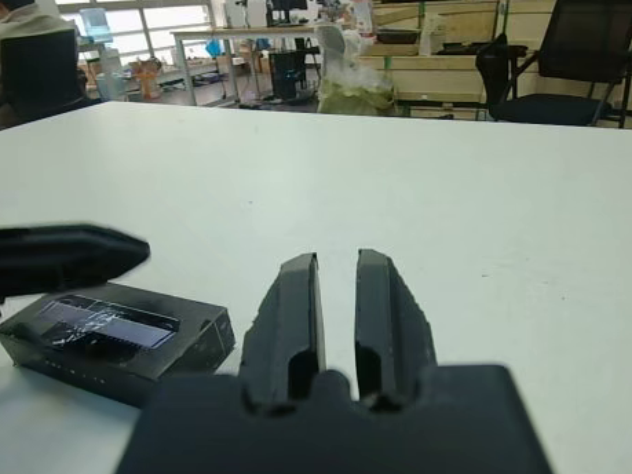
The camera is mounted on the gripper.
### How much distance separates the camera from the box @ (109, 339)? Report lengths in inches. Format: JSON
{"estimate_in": 8.1}

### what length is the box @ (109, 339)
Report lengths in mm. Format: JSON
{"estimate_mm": 118}

